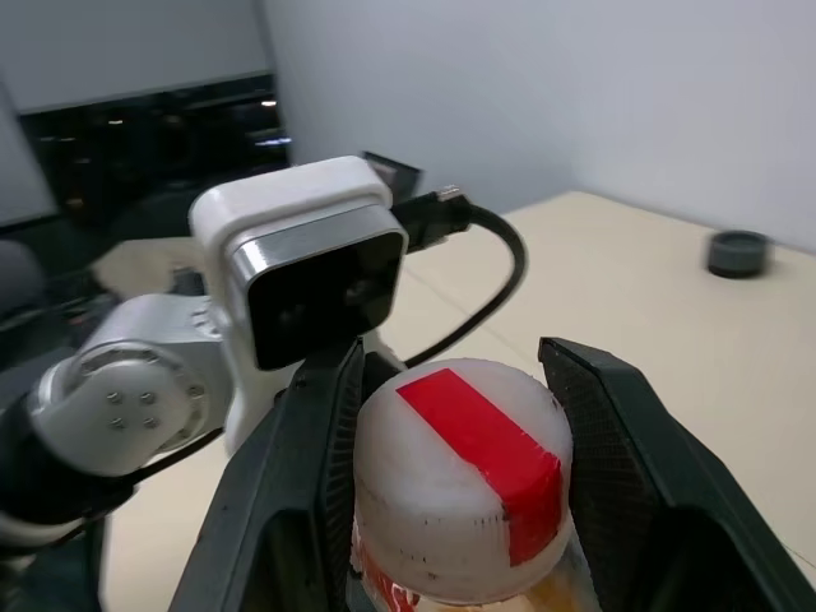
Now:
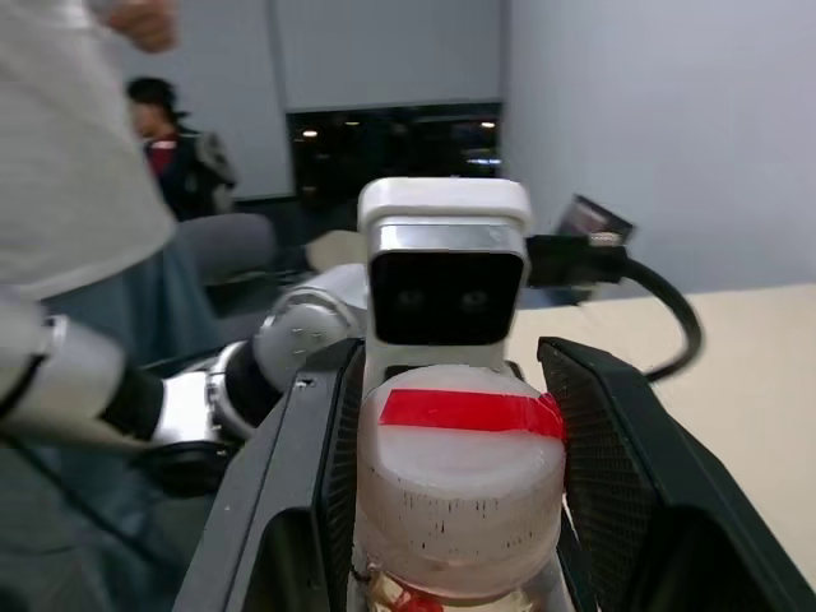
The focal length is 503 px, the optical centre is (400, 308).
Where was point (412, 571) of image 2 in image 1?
moved
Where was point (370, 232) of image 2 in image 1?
moved
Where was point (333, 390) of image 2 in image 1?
on the gripper
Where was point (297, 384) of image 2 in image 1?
on the gripper
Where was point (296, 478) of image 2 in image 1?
on the gripper
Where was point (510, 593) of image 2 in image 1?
on the gripper
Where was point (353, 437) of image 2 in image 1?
on the gripper
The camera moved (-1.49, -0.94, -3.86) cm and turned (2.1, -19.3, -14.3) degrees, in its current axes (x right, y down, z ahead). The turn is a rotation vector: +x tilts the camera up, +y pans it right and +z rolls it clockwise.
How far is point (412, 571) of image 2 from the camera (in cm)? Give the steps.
Match in image 1: it moved, so can't triangulate
Depth by eye ≈ 8.5 cm
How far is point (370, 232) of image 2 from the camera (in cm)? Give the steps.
Match in image 1: it moved, so can't triangulate
Depth by eye ≈ 13.3 cm
